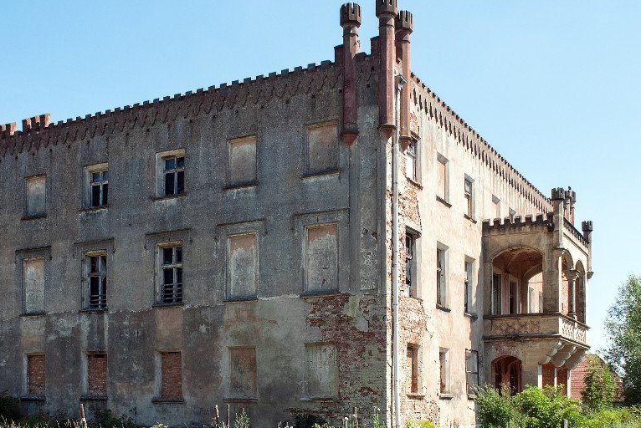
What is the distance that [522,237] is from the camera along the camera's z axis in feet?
92.8

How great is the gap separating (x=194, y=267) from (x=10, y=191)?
8.49 m

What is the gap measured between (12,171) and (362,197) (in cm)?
1358

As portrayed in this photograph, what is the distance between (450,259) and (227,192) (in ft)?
23.4

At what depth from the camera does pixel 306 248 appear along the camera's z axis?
23150 millimetres

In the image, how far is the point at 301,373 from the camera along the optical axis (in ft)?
73.6

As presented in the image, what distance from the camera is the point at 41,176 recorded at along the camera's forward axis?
2854 cm

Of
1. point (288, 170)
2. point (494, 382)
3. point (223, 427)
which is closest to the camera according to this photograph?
point (223, 427)

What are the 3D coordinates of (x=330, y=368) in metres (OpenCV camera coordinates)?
(0.25, 4.06, 22.21)

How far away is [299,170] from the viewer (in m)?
23.5

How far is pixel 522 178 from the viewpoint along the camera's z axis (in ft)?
114

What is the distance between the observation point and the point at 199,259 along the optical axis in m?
24.8

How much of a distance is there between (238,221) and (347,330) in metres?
4.70

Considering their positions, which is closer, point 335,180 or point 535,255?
point 335,180

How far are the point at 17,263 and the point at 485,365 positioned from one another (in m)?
15.9

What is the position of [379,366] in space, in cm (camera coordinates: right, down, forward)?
(149, 386, 2137)

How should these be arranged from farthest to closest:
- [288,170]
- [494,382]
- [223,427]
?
1. [494,382]
2. [288,170]
3. [223,427]

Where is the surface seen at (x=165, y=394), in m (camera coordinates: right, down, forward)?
(-4.56, 5.32, 24.75)

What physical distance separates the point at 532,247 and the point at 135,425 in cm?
1369

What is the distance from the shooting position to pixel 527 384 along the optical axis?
26377mm

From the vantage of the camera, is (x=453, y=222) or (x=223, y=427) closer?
(x=223, y=427)

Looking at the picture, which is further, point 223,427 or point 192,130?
point 192,130

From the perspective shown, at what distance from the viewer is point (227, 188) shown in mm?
24599
